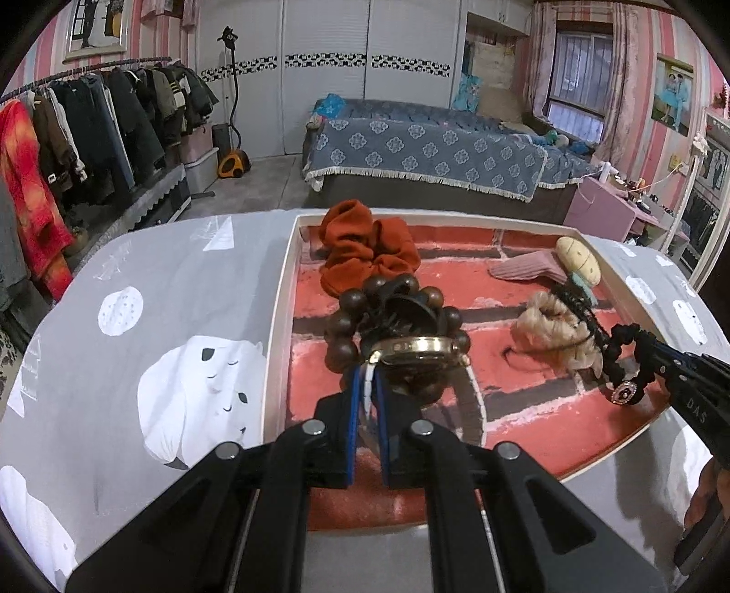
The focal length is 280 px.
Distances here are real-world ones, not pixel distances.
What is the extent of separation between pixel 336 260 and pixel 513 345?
151 millimetres

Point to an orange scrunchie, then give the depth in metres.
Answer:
[365, 251], 0.210 metres

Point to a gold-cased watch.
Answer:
(420, 351)

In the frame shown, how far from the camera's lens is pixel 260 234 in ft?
0.90

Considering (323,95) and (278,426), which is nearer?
(278,426)

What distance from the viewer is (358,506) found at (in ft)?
0.37

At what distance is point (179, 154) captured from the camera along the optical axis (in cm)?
183.1

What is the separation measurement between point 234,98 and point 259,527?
3.51m

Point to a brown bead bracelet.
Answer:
(351, 320)

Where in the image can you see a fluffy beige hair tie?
(548, 333)

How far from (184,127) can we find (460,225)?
2.19 m

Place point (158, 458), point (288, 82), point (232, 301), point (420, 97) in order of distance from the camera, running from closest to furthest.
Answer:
point (158, 458) → point (232, 301) → point (288, 82) → point (420, 97)

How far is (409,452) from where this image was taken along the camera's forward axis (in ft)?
0.22

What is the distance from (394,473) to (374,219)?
21.8cm

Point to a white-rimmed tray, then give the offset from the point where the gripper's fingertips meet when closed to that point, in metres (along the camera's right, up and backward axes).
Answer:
(278, 320), offset (-0.052, 0.022, -0.031)

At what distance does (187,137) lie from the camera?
1779 mm

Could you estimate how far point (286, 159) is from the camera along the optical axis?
2.89 meters

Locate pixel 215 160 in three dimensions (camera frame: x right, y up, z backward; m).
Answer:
(-1.574, 1.450, -2.365)

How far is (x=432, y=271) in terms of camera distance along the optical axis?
246 millimetres

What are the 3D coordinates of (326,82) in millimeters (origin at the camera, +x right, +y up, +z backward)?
(-435, 2416, -2422)

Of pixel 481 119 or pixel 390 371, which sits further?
pixel 481 119

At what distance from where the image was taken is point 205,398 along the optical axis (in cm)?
14.4
